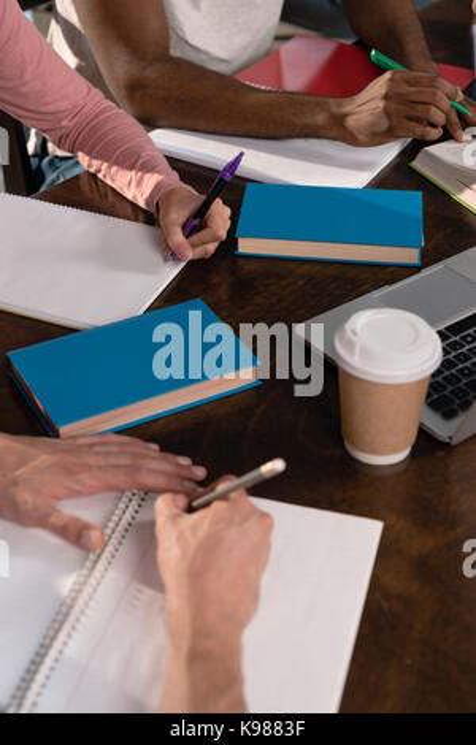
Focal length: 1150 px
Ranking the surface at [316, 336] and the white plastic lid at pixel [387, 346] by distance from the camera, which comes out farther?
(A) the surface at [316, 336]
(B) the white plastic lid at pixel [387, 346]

A

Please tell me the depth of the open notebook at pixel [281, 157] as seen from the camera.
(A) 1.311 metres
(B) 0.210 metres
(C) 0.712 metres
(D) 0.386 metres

A

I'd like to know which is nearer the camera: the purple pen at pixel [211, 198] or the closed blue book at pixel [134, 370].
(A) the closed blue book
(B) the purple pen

A

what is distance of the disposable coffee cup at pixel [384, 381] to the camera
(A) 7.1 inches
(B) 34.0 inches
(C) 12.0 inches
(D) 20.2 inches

B

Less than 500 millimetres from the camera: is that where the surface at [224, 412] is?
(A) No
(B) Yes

A

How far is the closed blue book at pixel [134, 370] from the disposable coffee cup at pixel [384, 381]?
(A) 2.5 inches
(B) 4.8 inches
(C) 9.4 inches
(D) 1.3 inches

C

